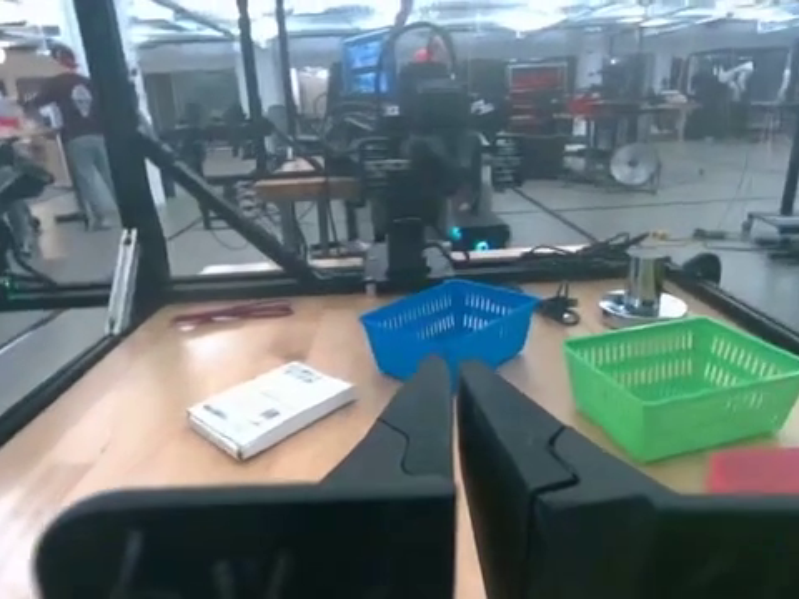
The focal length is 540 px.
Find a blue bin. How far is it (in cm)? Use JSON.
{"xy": [458, 308], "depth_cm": 61.9}
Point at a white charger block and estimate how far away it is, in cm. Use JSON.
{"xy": [270, 406], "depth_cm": 45.1}
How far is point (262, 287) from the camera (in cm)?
76.1
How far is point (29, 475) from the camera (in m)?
0.400
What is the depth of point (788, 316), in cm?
282.9
